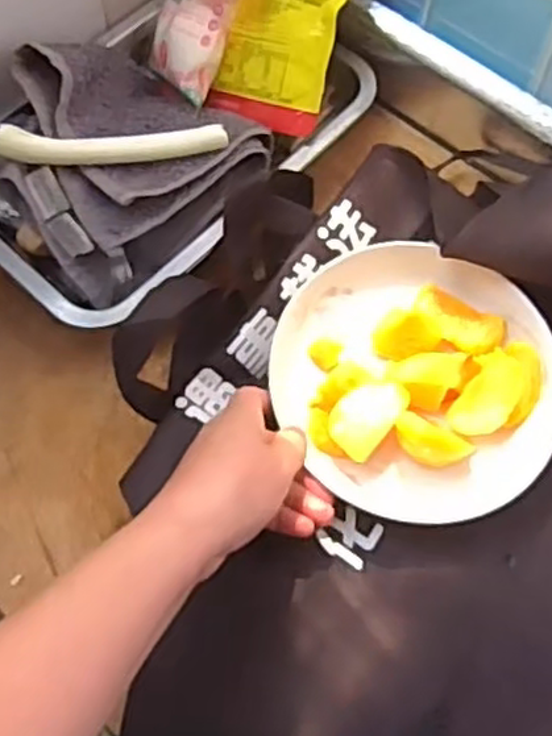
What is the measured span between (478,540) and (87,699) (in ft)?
0.817

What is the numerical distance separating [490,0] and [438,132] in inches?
4.69

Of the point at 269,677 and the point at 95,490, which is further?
the point at 95,490

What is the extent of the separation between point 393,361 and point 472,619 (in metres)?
0.160

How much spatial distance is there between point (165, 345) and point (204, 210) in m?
0.094

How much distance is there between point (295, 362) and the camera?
558 mm

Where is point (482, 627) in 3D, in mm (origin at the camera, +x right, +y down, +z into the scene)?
(118, 142, 512)

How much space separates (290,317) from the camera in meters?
0.556

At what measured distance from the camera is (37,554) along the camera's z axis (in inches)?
21.42

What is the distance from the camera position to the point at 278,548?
520mm

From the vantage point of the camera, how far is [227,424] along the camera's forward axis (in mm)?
489

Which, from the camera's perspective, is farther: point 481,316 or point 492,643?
point 481,316

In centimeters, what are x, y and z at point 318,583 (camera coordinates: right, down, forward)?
(2.5, 11.8, 51.7)

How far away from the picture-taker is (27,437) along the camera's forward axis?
1.870ft

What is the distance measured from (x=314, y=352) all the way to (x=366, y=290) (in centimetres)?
6.1

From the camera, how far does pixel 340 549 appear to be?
52.6 cm

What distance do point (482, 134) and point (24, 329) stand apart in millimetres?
364

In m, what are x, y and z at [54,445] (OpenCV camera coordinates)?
(-0.138, 0.044, 0.566)

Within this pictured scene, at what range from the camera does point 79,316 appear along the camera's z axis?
0.563 m

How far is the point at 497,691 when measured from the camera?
1.644 feet

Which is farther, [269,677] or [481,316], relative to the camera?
[481,316]
